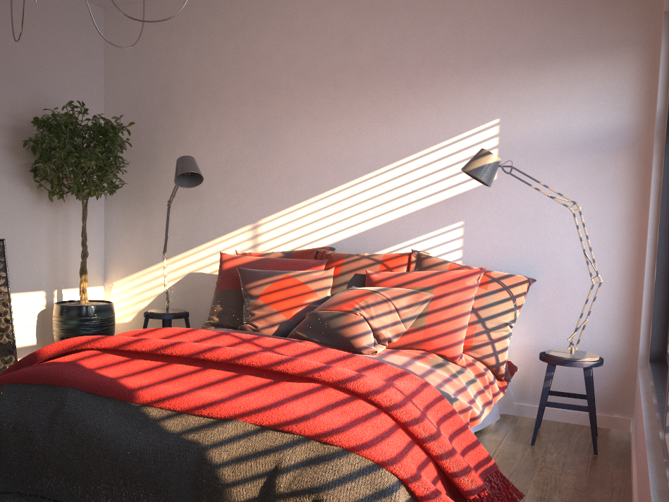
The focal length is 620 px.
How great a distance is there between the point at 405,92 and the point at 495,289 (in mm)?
1472

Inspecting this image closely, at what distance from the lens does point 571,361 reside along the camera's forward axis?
10.7 ft

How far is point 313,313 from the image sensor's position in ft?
11.2

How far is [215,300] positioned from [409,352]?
4.68 ft

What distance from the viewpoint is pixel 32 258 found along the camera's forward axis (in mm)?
4722

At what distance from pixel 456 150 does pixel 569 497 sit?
2.25 m

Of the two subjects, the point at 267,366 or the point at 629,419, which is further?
the point at 629,419

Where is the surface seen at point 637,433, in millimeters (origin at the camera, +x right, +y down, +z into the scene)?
(1429, 861, 2879)

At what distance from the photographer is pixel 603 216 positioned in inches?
146

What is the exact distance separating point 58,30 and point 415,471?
14.7 feet

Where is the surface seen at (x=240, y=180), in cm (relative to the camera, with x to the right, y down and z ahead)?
(-71, -53, 477)

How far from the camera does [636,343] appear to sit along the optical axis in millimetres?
3621

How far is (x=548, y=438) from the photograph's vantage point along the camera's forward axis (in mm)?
3461

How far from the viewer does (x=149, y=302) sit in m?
5.17

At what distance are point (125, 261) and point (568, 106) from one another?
362 cm

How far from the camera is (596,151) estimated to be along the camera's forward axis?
3719 mm

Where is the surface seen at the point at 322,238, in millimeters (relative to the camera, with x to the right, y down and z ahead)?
(-85, -87, 4486)

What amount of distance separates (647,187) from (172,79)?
11.6 ft

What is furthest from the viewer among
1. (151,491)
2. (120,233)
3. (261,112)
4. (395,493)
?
(120,233)

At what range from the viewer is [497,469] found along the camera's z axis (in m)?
2.34

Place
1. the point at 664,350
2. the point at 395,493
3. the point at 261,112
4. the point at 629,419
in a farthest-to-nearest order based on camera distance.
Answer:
the point at 261,112, the point at 629,419, the point at 664,350, the point at 395,493

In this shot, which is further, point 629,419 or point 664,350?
point 629,419

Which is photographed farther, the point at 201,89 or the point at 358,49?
the point at 201,89
